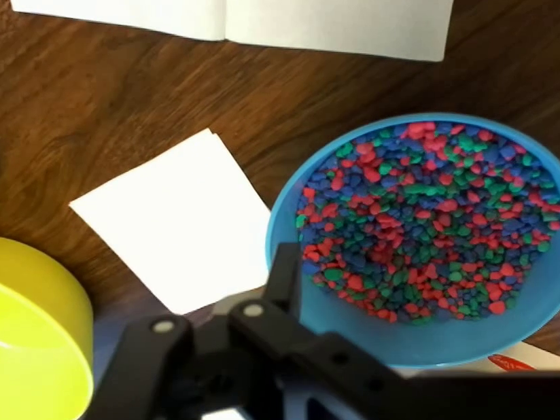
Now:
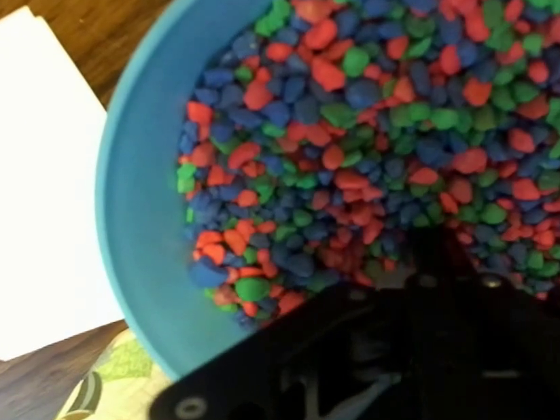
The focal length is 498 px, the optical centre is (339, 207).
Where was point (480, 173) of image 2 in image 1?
[454, 210]
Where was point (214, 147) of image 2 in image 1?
[315, 206]
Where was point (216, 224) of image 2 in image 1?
[313, 241]
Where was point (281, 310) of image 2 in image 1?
[349, 285]
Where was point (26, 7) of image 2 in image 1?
[207, 129]
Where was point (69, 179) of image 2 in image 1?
[224, 212]
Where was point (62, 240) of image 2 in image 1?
[217, 246]
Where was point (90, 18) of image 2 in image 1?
[241, 132]
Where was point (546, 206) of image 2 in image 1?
[491, 226]
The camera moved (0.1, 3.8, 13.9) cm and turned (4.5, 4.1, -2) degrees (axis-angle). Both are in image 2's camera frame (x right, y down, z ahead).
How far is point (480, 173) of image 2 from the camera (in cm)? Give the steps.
Match in image 1: (454, 210)
Lens distortion: small
Corrected for the turn = (454, 210) rotated by (-4.5, -4.1, 2) degrees = (417, 252)
Shift in y = 252 - 173 = 79 px
Pixels from centre = 252 - 207 = 45 px
Depth = (focal length * move down - pixels from centre * move ahead) / shift = (498 * 3.8 - 45 * 13.9) / 79 = (1892.4 - 625.5) / 79 = 1266.9 / 79 = 16.0 cm
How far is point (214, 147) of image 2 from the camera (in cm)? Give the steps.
Match in image 1: (315, 206)
Lens distortion: small
Corrected for the turn = (315, 206) rotated by (-4.5, -4.1, 2) degrees = (278, 244)
Shift in y = 244 - 147 = 97 px
Pixels from centre = 244 - 207 = 37 px
Depth = (focal length * move down - pixels from centre * move ahead) / shift = (498 * 3.8 - 37 * 13.9) / 97 = (1892.4 - 514.3) / 97 = 1378.1 / 97 = 14.2 cm
